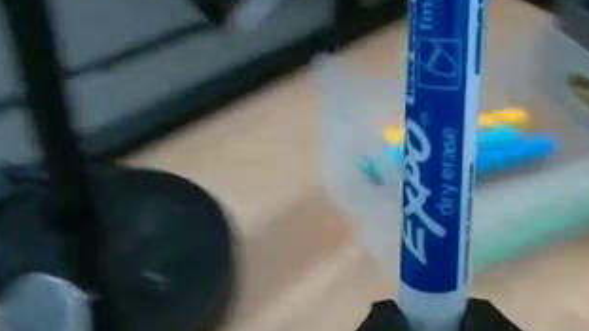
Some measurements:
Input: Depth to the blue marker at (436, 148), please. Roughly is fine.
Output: 3 inches
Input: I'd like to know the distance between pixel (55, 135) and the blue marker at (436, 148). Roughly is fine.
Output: 10 inches
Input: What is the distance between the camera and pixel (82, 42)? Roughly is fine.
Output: 84 inches
